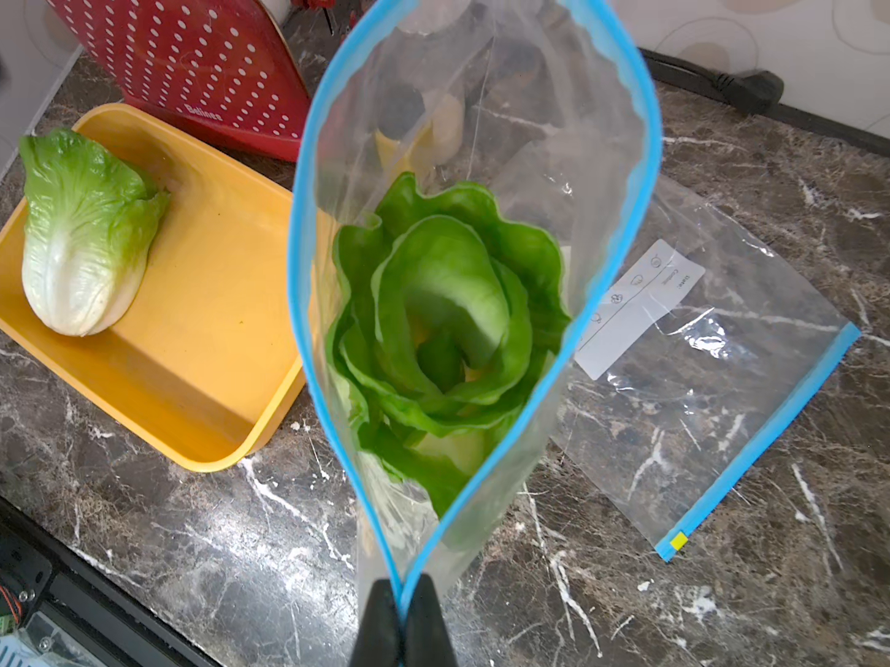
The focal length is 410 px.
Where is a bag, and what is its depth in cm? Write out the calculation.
Location: (736, 341)
Endpoints: (582, 470), (768, 248)
Size in the image = sqrt((768 - 582)^2 + (470 - 248)^2) = 290 px
True size ≈ 27.0 cm
Distance = focal length * true size / size in the image = 410 * 27.0 / 290 = 38.2 cm
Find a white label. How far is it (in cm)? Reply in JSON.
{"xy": [654, 284], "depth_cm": 40.3}
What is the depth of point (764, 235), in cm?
40.2
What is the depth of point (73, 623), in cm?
42.0
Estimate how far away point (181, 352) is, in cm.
45.1
